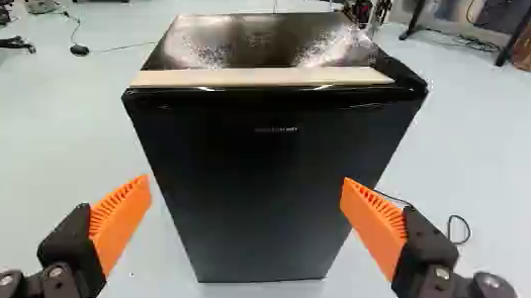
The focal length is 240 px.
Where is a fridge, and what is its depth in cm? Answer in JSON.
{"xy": [253, 150], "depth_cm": 44.4}
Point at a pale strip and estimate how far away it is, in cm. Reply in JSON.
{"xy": [259, 78], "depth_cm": 41.0}
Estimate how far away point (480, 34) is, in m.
2.565
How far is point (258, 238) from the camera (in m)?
0.673
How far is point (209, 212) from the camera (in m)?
0.581
